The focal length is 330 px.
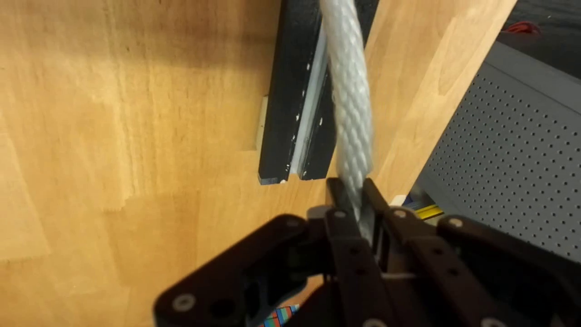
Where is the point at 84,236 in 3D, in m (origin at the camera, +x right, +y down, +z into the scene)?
(-0.223, 0.077, 0.359)

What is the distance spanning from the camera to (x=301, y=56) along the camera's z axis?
0.24 m

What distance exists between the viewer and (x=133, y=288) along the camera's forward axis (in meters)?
0.44

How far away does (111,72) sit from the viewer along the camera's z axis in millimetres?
264

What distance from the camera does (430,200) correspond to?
1199mm

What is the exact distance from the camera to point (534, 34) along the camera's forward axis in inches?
47.75

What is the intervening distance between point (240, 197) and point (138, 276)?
174 millimetres

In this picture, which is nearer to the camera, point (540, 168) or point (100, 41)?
point (100, 41)

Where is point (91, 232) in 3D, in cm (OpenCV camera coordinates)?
(-21.5, 7.2, 35.8)

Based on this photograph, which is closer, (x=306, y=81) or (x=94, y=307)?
(x=306, y=81)

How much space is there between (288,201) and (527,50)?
87.8 cm

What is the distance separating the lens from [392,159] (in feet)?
1.44

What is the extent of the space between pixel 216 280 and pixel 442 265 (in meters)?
0.06

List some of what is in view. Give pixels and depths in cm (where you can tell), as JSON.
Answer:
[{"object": "white rope", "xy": [347, 91]}, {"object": "grooved black metallic tube", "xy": [291, 91], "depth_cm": 25.9}]

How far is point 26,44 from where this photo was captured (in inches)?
9.24

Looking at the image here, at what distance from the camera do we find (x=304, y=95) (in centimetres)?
26.3

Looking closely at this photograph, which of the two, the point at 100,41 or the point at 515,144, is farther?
the point at 515,144

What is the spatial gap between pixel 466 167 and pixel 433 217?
0.23 m
